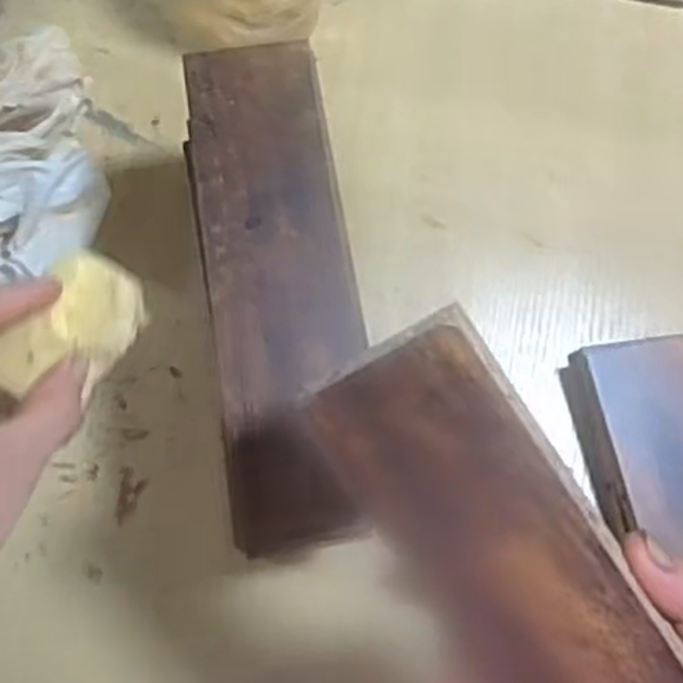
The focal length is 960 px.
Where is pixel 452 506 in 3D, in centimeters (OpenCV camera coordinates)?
(3.4, 5.0, 31.4)

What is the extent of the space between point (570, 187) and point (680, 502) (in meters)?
0.189

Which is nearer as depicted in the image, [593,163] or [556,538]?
[556,538]

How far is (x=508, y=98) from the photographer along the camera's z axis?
594 mm

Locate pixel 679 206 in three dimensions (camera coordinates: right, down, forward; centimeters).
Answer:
(20.5, -8.4, 60.0)

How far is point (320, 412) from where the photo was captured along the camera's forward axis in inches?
12.19

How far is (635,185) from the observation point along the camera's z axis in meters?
0.597

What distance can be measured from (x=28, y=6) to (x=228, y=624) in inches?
15.72

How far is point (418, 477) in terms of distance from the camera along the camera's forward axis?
314mm

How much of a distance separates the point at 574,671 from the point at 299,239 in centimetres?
19.7

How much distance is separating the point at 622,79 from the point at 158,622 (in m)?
0.424

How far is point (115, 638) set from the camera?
20.73 inches

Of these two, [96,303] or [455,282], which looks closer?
[96,303]

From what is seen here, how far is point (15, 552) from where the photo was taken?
51.5cm

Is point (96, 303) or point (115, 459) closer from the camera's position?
point (96, 303)

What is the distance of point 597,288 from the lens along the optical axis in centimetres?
58.6

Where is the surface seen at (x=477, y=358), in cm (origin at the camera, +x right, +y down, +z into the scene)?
(4.0, 0.4, 29.6)

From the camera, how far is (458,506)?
0.313 meters

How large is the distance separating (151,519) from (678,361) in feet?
0.990

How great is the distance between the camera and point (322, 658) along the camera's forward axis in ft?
1.801

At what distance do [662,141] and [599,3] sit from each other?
0.099 metres

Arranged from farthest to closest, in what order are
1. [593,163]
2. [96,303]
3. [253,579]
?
[593,163] > [253,579] > [96,303]

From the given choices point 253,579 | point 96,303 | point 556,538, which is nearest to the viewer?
point 556,538
